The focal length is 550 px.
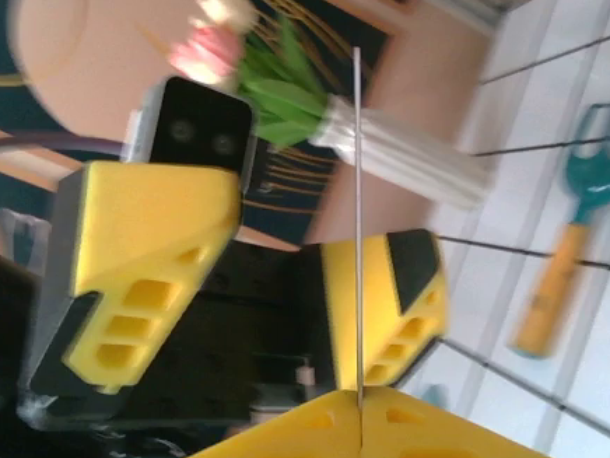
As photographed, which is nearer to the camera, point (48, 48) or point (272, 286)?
point (272, 286)

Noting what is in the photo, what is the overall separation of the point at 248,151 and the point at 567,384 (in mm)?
279

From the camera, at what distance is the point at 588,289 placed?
1.235 ft

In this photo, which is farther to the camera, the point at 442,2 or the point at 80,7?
the point at 442,2

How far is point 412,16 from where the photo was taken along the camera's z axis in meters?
0.722

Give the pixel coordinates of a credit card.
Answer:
(358, 224)

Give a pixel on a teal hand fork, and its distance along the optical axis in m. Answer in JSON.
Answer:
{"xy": [581, 231], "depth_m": 0.381}

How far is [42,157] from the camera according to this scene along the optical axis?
64.1 cm

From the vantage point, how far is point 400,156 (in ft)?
1.733

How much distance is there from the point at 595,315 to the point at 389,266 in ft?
0.831

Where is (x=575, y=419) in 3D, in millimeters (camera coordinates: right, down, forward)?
(175, 124, 346)

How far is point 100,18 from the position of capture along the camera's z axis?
25.73 inches

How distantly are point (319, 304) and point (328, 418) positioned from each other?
0.128m

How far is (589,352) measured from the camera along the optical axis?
1.166 feet

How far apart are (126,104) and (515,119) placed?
1.451ft

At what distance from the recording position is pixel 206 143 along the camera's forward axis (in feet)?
0.719

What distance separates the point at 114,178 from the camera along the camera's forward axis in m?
0.131

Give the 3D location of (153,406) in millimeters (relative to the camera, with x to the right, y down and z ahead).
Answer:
(-46, 54, 174)

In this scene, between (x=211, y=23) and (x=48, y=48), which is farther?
(x=48, y=48)
